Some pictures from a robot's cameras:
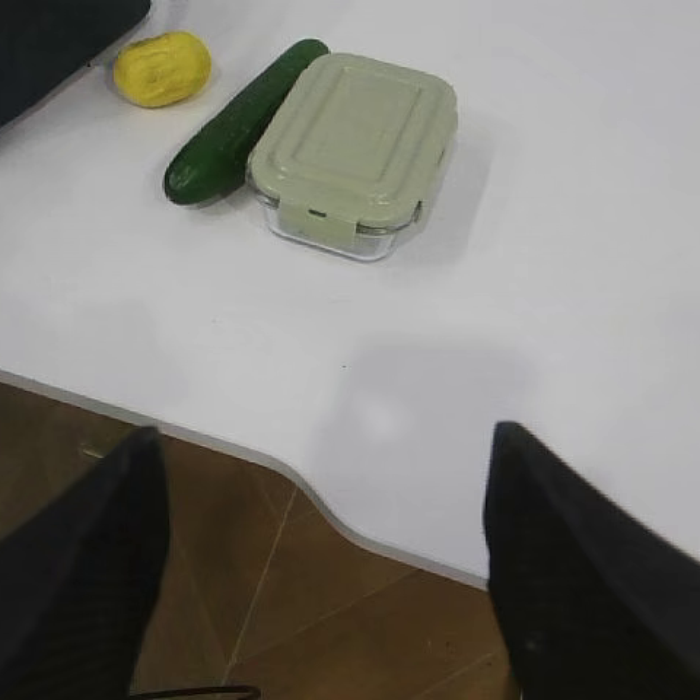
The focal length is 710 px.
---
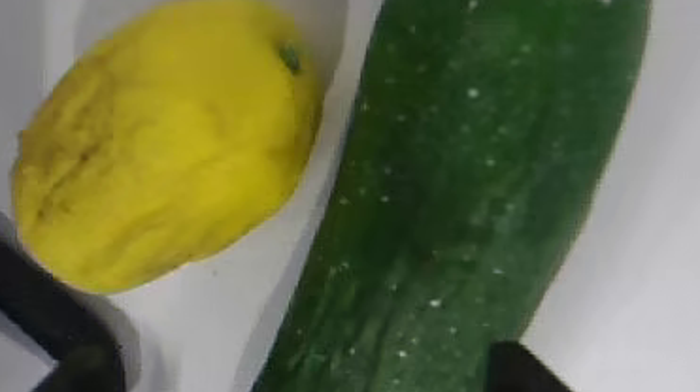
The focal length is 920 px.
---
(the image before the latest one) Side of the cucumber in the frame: left.
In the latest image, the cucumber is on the right.
